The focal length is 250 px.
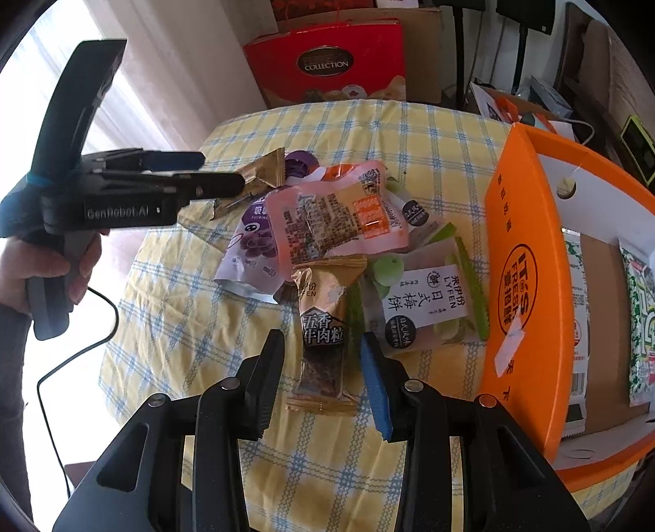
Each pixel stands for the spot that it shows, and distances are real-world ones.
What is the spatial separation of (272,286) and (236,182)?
0.077m

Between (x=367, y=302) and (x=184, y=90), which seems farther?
(x=184, y=90)

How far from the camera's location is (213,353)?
0.514 ft

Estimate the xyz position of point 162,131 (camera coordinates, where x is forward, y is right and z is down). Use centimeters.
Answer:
(25.4, -21.6, -19.1)

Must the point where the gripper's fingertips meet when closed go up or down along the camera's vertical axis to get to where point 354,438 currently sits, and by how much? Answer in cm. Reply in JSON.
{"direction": "down", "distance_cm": 5.5}

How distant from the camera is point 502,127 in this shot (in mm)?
188

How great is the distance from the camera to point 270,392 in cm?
8.0

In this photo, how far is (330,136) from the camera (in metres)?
0.222

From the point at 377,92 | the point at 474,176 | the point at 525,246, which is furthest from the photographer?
the point at 377,92

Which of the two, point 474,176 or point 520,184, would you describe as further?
point 474,176

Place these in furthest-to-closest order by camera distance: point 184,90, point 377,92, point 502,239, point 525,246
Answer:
point 377,92 → point 184,90 → point 502,239 → point 525,246

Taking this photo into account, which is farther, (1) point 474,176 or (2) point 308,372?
(1) point 474,176

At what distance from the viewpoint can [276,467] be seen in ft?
0.375

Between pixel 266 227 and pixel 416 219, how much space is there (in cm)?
9.7

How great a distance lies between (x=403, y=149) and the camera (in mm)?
196

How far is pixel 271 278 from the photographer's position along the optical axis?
0.457 feet

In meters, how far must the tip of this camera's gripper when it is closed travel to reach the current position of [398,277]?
0.052

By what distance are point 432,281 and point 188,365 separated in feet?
0.566

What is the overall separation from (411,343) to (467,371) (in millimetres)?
42

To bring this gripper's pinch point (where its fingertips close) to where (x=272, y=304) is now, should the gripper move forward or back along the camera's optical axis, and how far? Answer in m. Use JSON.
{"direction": "forward", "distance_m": 0.032}

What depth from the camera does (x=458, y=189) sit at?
0.170 meters

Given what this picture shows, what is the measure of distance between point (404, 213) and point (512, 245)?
68 millimetres

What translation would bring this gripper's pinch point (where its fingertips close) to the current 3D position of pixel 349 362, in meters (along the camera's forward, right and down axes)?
(0.003, 0.015, 0.014)

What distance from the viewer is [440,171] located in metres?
0.180

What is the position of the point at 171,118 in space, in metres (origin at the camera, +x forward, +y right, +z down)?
(0.244, -0.198, -0.204)

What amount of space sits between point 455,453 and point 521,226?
12.7cm

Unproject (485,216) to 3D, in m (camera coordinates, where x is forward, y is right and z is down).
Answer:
(0.152, 0.120, -0.040)
